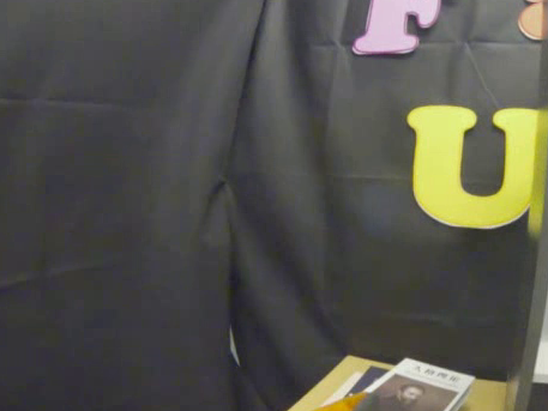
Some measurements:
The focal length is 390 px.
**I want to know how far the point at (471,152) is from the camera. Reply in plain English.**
Approximately 32.1 inches.

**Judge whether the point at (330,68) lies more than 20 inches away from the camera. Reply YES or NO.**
YES

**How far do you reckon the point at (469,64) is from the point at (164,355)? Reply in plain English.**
Approximately 46.6 inches.

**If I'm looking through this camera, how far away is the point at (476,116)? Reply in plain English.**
It's 32.2 inches away.

